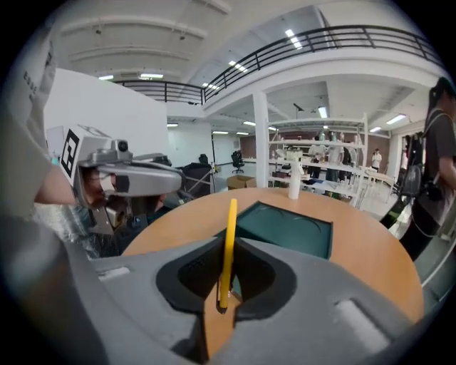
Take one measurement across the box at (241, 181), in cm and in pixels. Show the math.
Real size ≈ 75.2 cm
Edges: (226, 183), (255, 180)
Size in pixels = √((255 - 226)² + (183 - 180)²) = 29 px
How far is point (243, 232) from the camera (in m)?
0.27
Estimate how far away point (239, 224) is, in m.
0.28
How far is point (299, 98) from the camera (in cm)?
239.9
